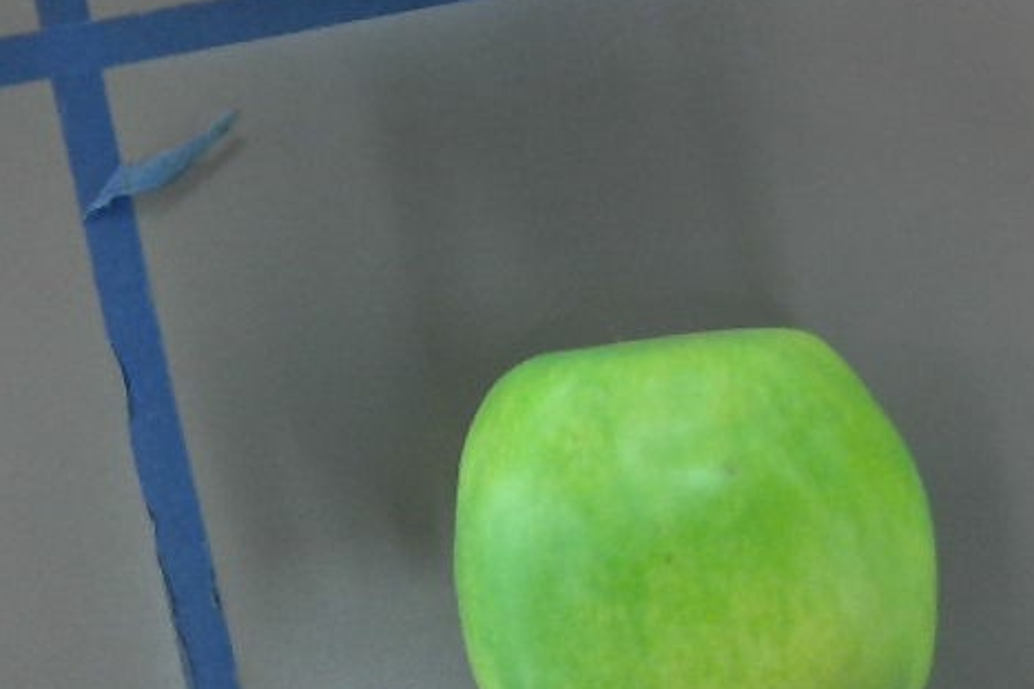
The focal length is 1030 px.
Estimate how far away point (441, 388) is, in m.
0.21
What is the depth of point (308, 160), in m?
0.21
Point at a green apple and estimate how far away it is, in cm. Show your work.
Position in the image: (698, 563)
Edge pixels: (456, 597), (932, 534)
Size in pixels = √((932 − 456)² + (597 − 534)²) = 480 px
True size ≈ 8.3 cm
Distance from the camera = focal length × true size ÷ size in pixels = 1030 × 8.3 ÷ 480 = 17.8 cm
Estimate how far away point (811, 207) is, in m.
0.22
